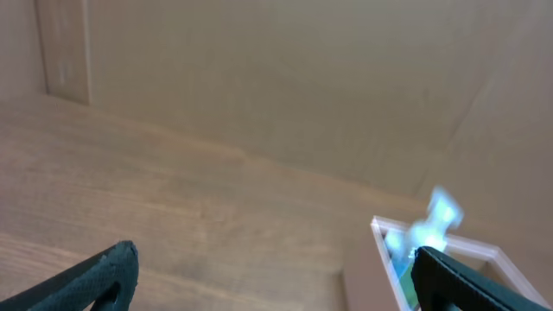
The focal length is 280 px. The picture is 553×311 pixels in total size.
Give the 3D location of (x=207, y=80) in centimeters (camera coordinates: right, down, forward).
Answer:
(-14.9, -16.1, 59.7)

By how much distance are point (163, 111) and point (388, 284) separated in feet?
1.838

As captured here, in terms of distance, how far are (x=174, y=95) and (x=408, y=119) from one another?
20.30 inches

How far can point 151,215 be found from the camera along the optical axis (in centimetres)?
41.1

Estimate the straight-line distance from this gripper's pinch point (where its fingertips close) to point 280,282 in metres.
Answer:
0.308

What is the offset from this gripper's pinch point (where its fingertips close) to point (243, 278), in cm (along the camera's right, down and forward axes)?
(-4.4, 12.4, 26.6)

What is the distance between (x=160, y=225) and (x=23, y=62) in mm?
504

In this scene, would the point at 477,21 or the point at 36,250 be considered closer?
the point at 36,250

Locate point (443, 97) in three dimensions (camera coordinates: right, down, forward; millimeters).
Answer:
(348, -125, 585)

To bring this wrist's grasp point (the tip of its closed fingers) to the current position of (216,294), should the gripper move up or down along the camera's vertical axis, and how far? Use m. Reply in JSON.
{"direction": "down", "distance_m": 0.130}

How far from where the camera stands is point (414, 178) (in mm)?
677

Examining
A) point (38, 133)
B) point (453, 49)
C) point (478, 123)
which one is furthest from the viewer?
point (478, 123)

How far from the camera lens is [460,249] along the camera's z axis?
0.380 meters

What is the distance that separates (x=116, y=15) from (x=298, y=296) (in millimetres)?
605

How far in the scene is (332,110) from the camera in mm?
610

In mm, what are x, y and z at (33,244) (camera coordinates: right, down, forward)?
(-284, 102, 322)

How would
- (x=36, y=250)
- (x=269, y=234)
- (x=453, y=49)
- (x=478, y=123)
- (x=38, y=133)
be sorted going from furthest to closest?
(x=478, y=123) → (x=453, y=49) → (x=38, y=133) → (x=269, y=234) → (x=36, y=250)

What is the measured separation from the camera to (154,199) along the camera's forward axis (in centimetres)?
44.3

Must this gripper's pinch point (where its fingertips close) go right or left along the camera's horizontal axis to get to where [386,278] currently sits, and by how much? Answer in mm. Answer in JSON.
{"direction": "right", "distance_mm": 117}

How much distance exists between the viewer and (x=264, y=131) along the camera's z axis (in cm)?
64.3

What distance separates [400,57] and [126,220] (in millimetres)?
562

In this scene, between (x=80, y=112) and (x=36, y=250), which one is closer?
(x=36, y=250)

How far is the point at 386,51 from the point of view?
0.550m

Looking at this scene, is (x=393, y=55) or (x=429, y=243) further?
(x=393, y=55)

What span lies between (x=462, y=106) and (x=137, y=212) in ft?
2.141

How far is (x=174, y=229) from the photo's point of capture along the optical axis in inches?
15.80

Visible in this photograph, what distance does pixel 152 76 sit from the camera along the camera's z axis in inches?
23.60
